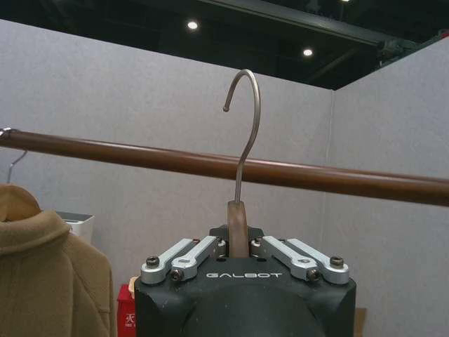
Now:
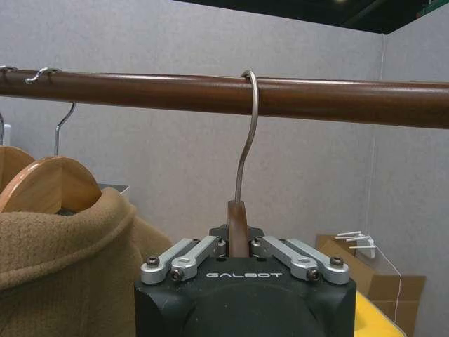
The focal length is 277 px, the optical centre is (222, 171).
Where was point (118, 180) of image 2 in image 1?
[81, 210]
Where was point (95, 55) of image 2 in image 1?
[73, 92]
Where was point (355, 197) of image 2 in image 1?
[309, 233]
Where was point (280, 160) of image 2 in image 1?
[241, 196]
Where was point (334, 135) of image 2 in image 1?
hidden
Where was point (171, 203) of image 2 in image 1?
[135, 234]
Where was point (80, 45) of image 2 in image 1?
[59, 83]
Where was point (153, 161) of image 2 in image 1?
[120, 192]
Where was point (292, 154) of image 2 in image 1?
[252, 191]
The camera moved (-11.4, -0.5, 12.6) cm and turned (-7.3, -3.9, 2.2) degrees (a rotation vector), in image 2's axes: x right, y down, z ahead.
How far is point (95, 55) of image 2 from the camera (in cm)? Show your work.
In image 1: (73, 92)
Lens distortion: small
Without the rotation = (73, 92) rotated by (7.3, 3.9, -2.2) degrees = (87, 61)
Disparity in x = 87 − 95 = -8 px, too small to triangulate
Depth by eye ≈ 164.9 cm
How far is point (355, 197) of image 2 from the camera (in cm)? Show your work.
In image 1: (309, 233)
Lens distortion: small
Without the rotation = (309, 233) rotated by (7.3, 3.9, -2.2) degrees = (330, 194)
Disparity in x = 330 − 355 = -25 px
Pixels from centre = 330 − 222 = 108 px
Depth = (focal length × move right − pixels from centre × move ahead) / disparity = (277 × (-11.4) − 108 × 12.6) / (-25) = (-3157.8 − 1360.8) / (-25) = -4518.6 / (-25) = 180.7 cm
